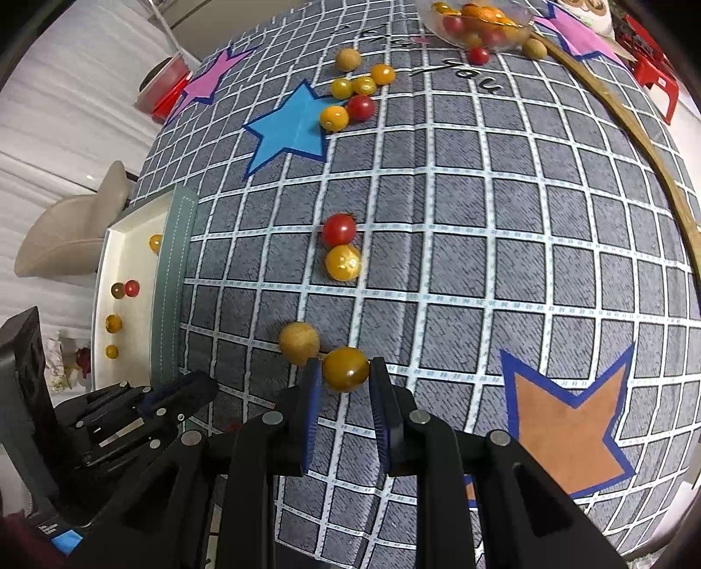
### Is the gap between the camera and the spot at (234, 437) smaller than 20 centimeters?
Yes

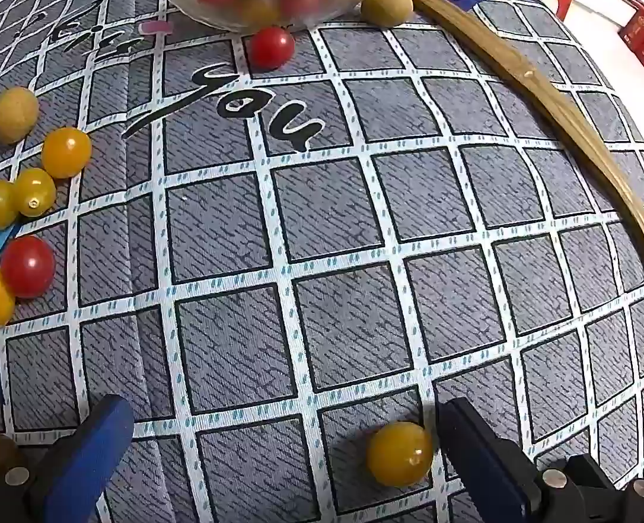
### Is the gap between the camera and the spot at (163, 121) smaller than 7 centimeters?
No

